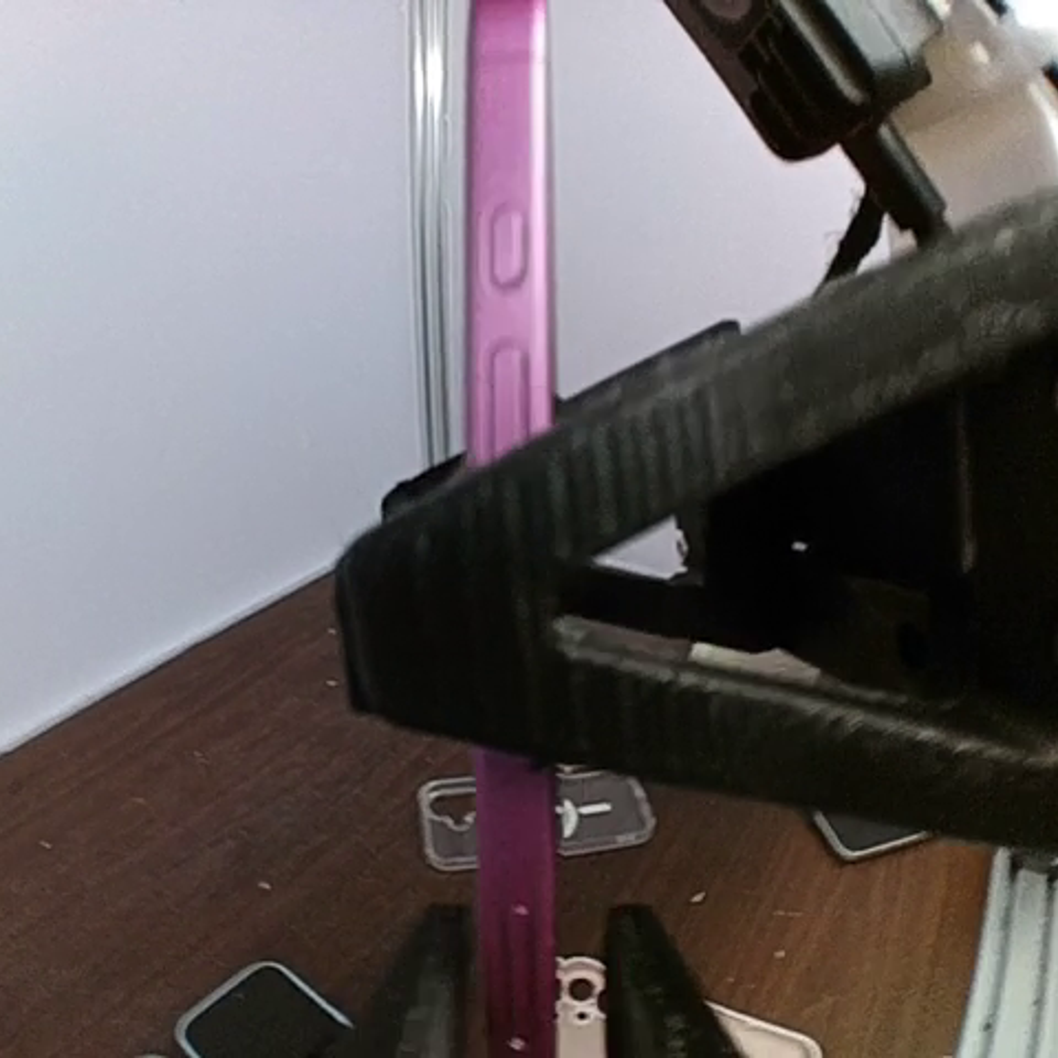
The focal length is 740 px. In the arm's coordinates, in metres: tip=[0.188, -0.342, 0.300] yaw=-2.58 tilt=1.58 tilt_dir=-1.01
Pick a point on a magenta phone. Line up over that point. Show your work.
Magenta phone: at (508, 65)
Going straight down, the gripper lands at: (539, 935)
Error right in the picture ≈ -0.003 m
Error up in the picture ≈ 0.012 m
Picture right, in the arm's axes = (cos(yaw), sin(yaw)) = (cos(-2.58), sin(-2.58)) = (-0.846, -0.533)
Picture up, in the arm's axes = (-sin(yaw), cos(yaw)) = (0.533, -0.846)
Move = error right × picture right + error up × picture up = -0.003 × (-0.846, -0.533) + 0.012 × (0.533, -0.846) = (0.009, -0.009) m
New position = tip + move = (0.188, -0.342) + (0.009, -0.009) = (0.197, -0.351) m
Length of the move = √(0.009² + (-0.009)²) = 0.013 m
Lined up before the move (within 0.02 m)? 0.013 < 0.02, so yes
